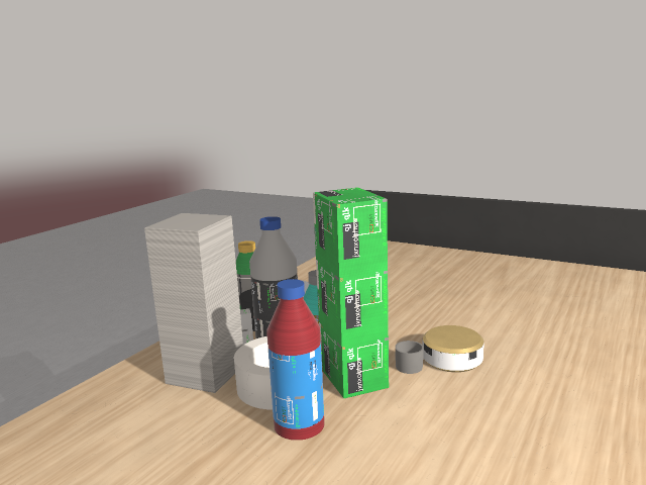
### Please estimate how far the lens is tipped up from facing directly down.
74°.

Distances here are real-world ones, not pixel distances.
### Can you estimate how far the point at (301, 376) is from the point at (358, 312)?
11.9 cm.

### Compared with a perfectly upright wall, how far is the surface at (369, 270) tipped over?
0°.

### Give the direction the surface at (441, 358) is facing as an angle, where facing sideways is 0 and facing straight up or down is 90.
0°.

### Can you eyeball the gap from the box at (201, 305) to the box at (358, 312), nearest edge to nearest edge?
11.3 cm.

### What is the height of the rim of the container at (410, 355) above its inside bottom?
2.7 cm.

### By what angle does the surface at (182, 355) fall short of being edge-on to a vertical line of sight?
0°.

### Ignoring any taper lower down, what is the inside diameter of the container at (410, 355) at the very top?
3.5 cm.

